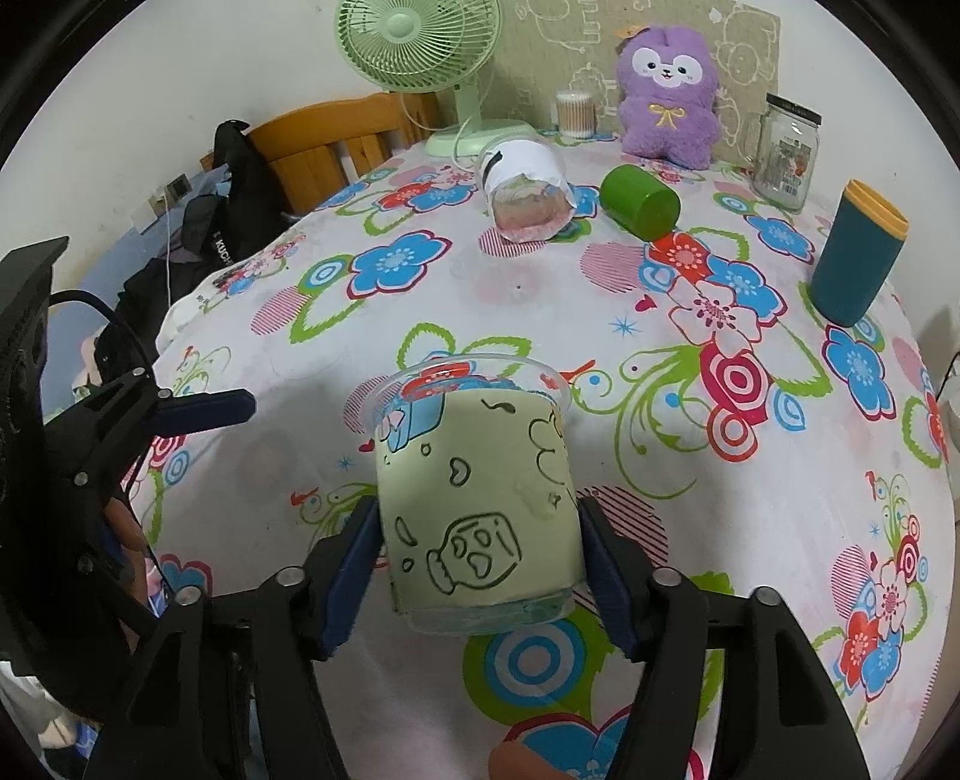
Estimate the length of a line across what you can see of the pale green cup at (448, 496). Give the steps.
Actual span ≈ 5.6 cm
Endpoints: (379, 502), (573, 486)
Span in the image = √((573 - 379)² + (502 - 486)²) = 195 px
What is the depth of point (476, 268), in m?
0.250
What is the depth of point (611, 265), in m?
0.231
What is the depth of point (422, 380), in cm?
19.8
